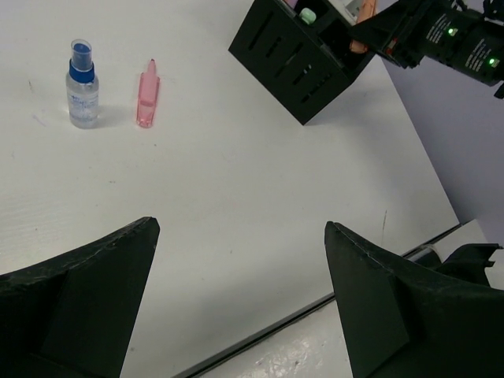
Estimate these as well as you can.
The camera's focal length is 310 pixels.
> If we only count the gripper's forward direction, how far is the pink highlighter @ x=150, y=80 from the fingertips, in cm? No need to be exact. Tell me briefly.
The pink highlighter @ x=150, y=80: 32 centimetres.
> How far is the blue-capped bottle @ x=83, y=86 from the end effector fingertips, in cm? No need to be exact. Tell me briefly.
About 27 centimetres.
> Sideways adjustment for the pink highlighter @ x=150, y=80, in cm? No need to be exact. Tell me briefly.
14 centimetres left or so.
